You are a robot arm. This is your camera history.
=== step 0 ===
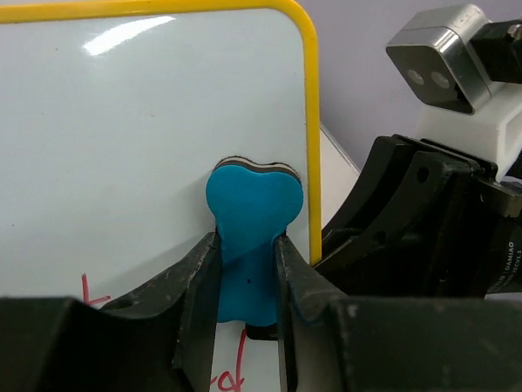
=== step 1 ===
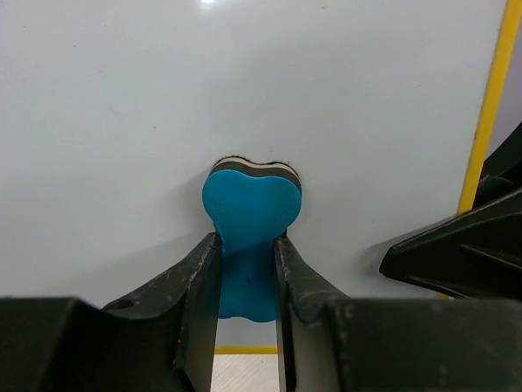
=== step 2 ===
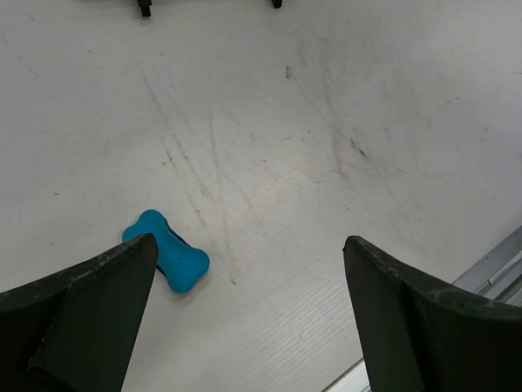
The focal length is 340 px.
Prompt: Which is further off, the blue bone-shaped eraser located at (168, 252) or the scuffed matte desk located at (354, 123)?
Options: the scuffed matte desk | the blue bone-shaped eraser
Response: the scuffed matte desk

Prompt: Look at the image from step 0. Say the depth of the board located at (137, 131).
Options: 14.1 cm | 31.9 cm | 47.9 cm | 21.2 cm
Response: 14.1 cm

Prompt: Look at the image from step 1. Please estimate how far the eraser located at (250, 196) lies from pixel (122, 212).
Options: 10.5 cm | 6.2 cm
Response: 6.2 cm

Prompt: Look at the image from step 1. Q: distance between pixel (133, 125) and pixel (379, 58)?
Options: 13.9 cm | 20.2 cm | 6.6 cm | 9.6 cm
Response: 9.6 cm

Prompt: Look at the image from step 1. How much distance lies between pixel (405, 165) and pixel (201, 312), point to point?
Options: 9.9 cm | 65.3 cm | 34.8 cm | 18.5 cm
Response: 9.9 cm

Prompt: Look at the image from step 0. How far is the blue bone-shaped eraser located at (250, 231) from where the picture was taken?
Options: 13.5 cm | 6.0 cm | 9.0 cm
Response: 13.5 cm

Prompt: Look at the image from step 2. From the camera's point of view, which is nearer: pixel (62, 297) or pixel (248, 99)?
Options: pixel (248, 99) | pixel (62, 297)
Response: pixel (62, 297)

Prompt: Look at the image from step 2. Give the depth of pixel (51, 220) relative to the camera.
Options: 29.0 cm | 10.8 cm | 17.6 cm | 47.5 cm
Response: 29.0 cm

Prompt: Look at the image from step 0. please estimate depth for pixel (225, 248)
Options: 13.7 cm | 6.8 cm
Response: 13.7 cm

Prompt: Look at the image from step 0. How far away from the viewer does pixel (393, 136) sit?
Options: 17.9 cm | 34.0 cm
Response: 17.9 cm

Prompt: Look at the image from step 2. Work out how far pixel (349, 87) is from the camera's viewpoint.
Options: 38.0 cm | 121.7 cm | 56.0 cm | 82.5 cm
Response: 38.0 cm

